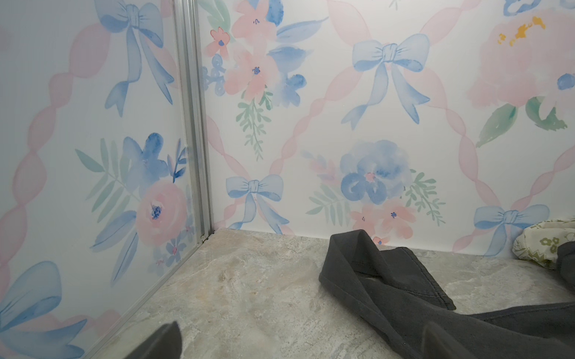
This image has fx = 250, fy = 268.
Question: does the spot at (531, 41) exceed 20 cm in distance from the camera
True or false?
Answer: True.

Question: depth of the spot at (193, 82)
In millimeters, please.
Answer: Around 539 mm.

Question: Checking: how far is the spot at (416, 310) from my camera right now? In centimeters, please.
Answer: The camera is 32.0 cm from the spot at (416, 310).

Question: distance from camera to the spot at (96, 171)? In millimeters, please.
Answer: I'd say 359 mm.

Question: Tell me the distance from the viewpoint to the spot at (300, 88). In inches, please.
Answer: Roughly 20.9 in from the viewpoint.

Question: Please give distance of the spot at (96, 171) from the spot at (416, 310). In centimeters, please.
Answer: Estimated: 47.4 cm.

